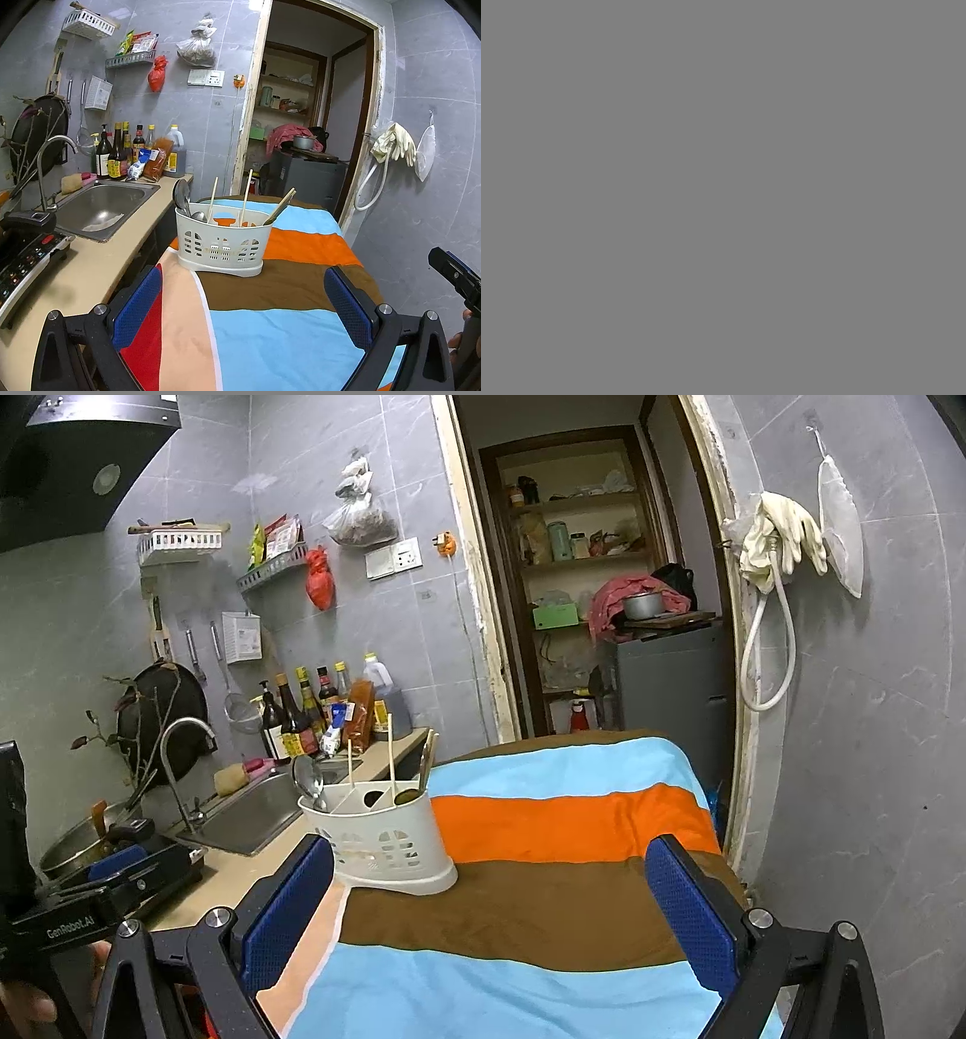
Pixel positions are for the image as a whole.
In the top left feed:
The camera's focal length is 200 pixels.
viewer distance to the counter seen at (87,270): 297 mm
distance the white slotted utensil holder seen at (222,241) to the counter seen at (87,270): 307 mm
farther object (the steel sink seen at (99,206) | the striped cloth seen at (278,334)): the steel sink
farther of point (200,67) and the white slotted utensil holder seen at (222,241): point (200,67)
proximity winner point (237,253) vs point (153,151): point (237,253)
closer to camera (point (263,320) vs point (300,212)): point (263,320)
the striped cloth seen at (278,334) to the steel sink seen at (99,206) straight line: 870 mm
point (350,175) or point (143,170) in front: point (143,170)
